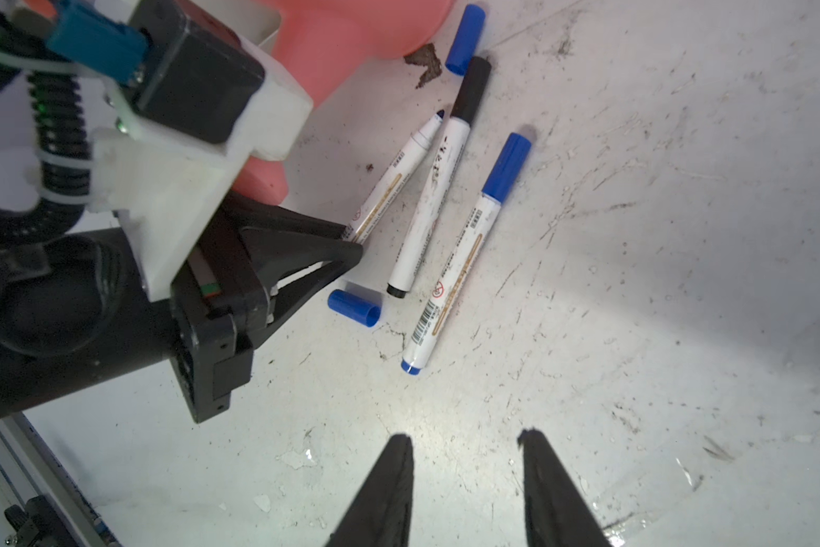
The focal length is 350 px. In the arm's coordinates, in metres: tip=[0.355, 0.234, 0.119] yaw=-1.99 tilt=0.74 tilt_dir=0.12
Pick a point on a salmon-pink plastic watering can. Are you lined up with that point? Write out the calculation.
Salmon-pink plastic watering can: pixel (361, 0)
Going straight down, the gripper lands at: (539, 380)
Error right in the picture ≈ -0.077 m
Error up in the picture ≈ 0.190 m
Picture right, in the arm's axes = (cos(yaw), sin(yaw)) = (cos(-1.99), sin(-1.99)) = (-0.407, -0.913)
Picture up, in the arm's axes = (-sin(yaw), cos(yaw)) = (0.913, -0.407)
Move = error right × picture right + error up × picture up = -0.077 × (-0.407, -0.913) + 0.190 × (0.913, -0.407) = (0.205, -0.007) m
New position = tip + move = (0.355, 0.234) + (0.205, -0.007) = (0.560, 0.227) m
Length of the move = √(0.205² + (-0.007)²) = 0.205 m
Lined up (within 0.02 m)? 0.205 ≥ 0.02, so no
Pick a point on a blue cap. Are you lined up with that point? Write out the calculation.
Blue cap: pixel (470, 29)
Going straight down, the gripper lands at: (539, 380)
Error right in the picture ≈ -0.029 m
Error up in the picture ≈ 0.184 m
Picture right, in the arm's axes = (cos(yaw), sin(yaw)) = (cos(-1.99), sin(-1.99)) = (-0.407, -0.913)
Picture up, in the arm's axes = (-sin(yaw), cos(yaw)) = (0.913, -0.407)
Move = error right × picture right + error up × picture up = -0.029 × (-0.407, -0.913) + 0.184 × (0.913, -0.407) = (0.180, -0.048) m
New position = tip + move = (0.355, 0.234) + (0.180, -0.048) = (0.535, 0.186) m
Length of the move = √(0.180² + (-0.048)²) = 0.186 m
Lined up (within 0.02 m)? 0.186 ≥ 0.02, so no
